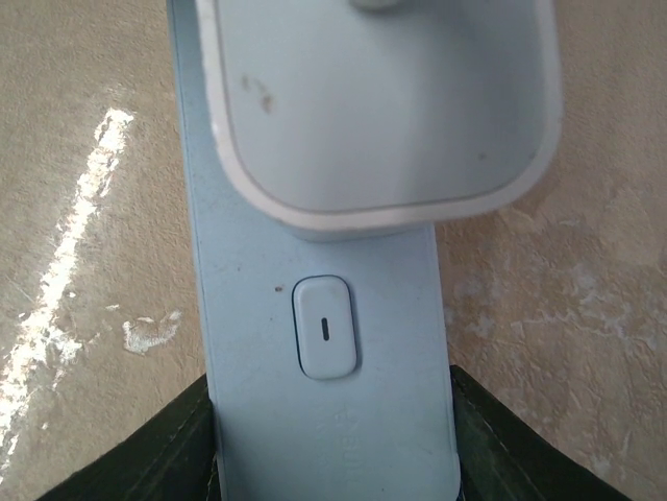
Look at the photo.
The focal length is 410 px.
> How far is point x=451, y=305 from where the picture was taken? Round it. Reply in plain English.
The distance between the lens and point x=451, y=305 is 0.11 meters.
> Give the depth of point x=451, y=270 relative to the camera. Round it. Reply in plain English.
Along the camera's viewing axis, point x=451, y=270 is 0.11 meters out.
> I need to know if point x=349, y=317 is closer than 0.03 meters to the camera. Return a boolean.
False
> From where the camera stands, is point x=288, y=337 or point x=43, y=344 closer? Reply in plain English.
Of the two, point x=288, y=337 and point x=43, y=344, the one nearest the camera is point x=288, y=337.
